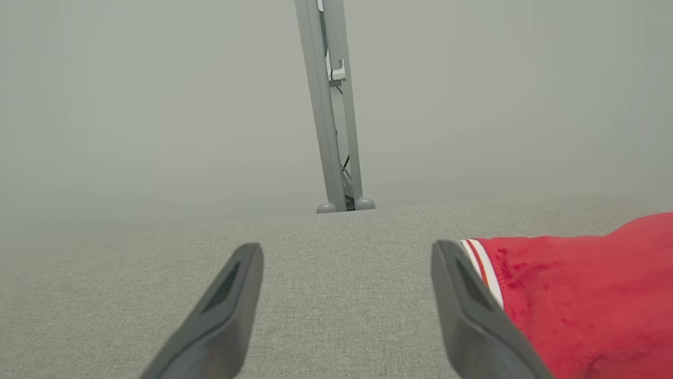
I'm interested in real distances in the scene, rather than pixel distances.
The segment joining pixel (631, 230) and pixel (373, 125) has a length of 20.2 inches.
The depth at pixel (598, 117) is 28.8 inches.
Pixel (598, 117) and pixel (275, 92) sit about 22.5 inches from each other.
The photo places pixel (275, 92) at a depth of 29.7 inches.
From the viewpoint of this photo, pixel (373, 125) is 30.4 inches away.
